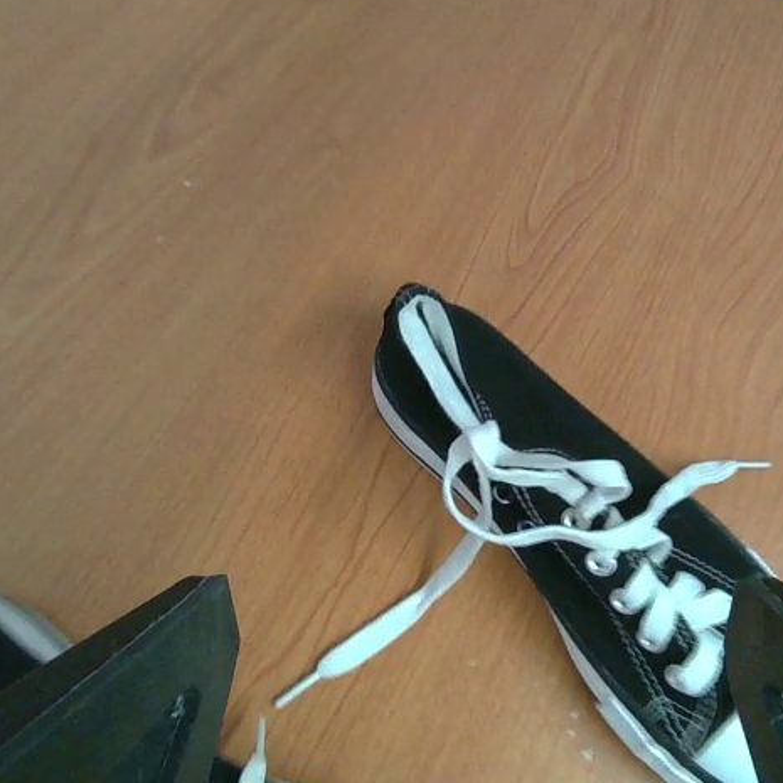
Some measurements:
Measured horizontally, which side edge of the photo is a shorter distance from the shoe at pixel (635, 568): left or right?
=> right
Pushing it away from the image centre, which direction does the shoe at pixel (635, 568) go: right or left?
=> right
